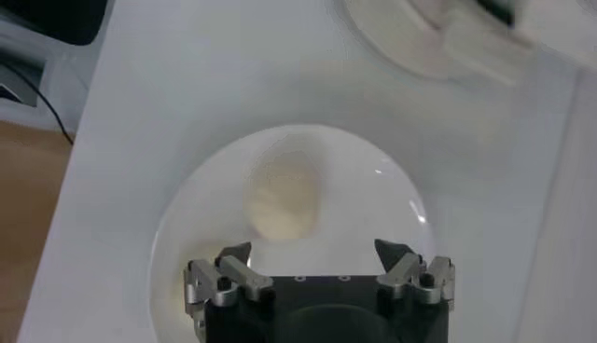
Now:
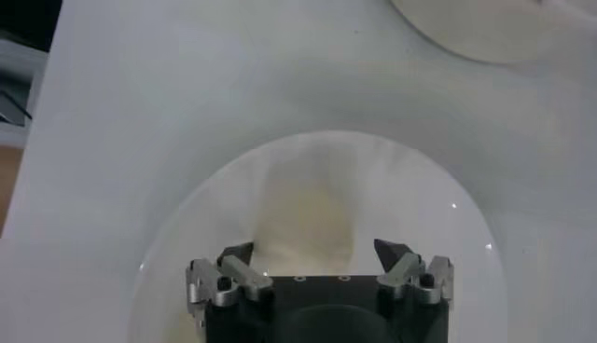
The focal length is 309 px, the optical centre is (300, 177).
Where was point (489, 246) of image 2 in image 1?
[422, 220]
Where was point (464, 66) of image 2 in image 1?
[414, 81]
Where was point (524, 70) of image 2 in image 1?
[463, 86]
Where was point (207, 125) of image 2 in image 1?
[214, 117]
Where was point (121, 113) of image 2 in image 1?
[150, 105]
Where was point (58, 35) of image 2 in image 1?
[106, 45]
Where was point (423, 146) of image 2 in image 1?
[379, 141]
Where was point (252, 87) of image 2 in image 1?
[249, 90]
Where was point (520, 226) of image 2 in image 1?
[453, 207]
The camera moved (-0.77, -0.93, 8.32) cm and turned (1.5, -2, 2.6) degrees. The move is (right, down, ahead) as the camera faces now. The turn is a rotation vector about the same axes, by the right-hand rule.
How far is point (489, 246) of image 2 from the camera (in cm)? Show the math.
Same point in image 1: (422, 220)
Lens distortion: small
With the camera's turn undone = (422, 220) rotated by (-1.5, 2, -2.6) degrees = (437, 223)
Parallax in x = 437 - 489 = -52 px
Pixels from centre = 437 - 300 = 137 px
Depth = (focal length * move right - pixels from centre * move ahead) / parallax = (309 * (-0.77) - 137 * 8.32) / (-52) = (-237.93 - 1139.84) / (-52) = -1377.77 / (-52) = 26.5 cm
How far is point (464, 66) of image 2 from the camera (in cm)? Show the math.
Same point in image 1: (414, 81)
Lens distortion: small
With the camera's turn undone = (414, 81) rotated by (-1.5, 2, -2.6) degrees = (421, 83)
Parallax in x = 421 - 464 = -43 px
Pixels from centre = 421 - 300 = 121 px
Depth = (focal length * move right - pixels from centre * move ahead) / parallax = (309 * (-0.77) - 121 * 8.32) / (-43) = (-237.93 - 1006.72) / (-43) = -1244.65 / (-43) = 28.9 cm
